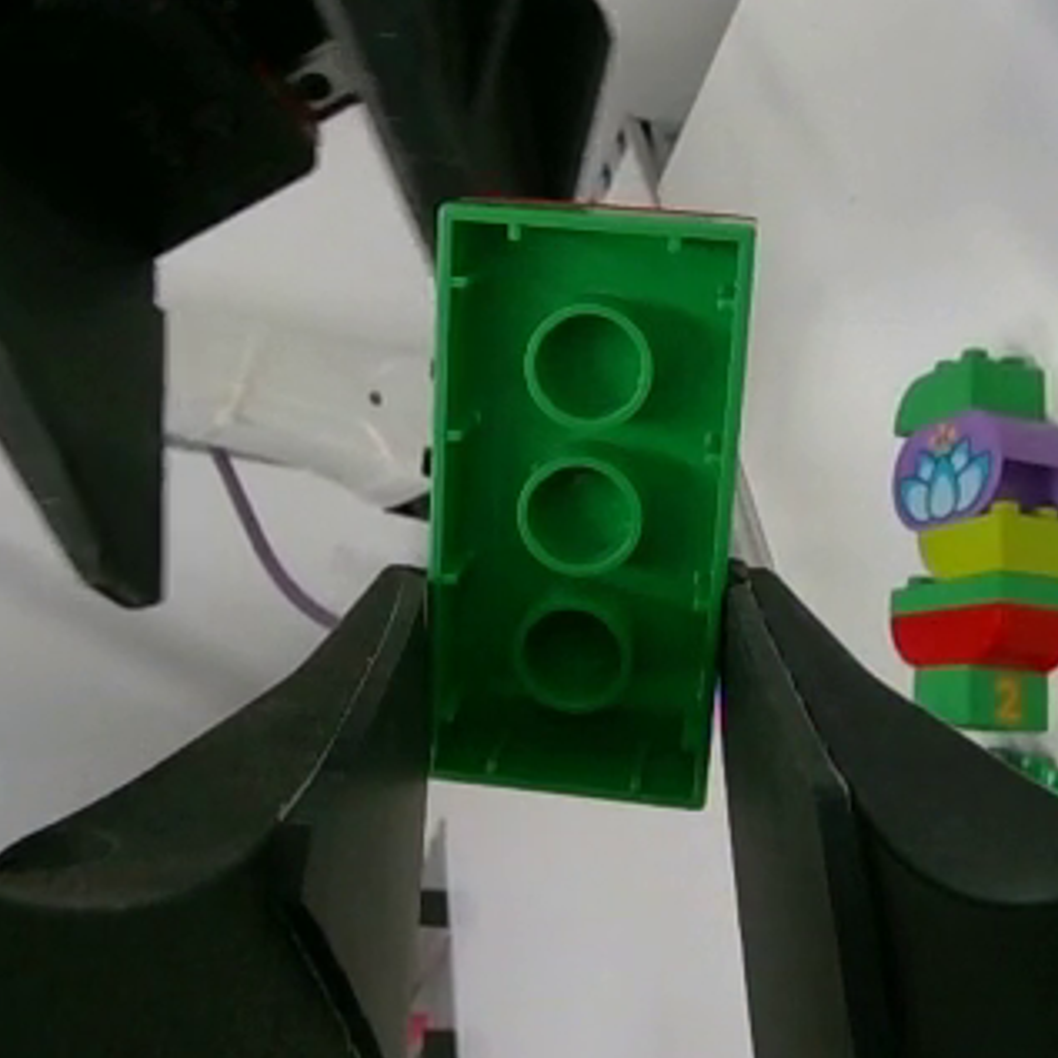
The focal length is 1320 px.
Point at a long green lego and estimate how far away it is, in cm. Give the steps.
Pixel: (592, 325)
Edges: (554, 789), (599, 210)
Apparent span = sqrt((599 - 554)^2 + (789 - 210)^2) = 581 px
Real span: about 6.2 cm
Distance = focal length * real span / apparent span = 1320 * 6.2 / 581 = 14.1 cm
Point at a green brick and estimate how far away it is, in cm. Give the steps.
Pixel: (976, 382)
Edges: (902, 397), (1044, 380)
Apparent span = sqrt((1044 - 902)^2 + (397 - 380)^2) = 143 px
Real span: about 5.1 cm
Distance = focal length * real span / apparent span = 1320 * 5.1 / 143 = 47.1 cm
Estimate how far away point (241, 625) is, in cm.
126.7
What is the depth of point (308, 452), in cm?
59.8
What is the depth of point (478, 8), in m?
0.191
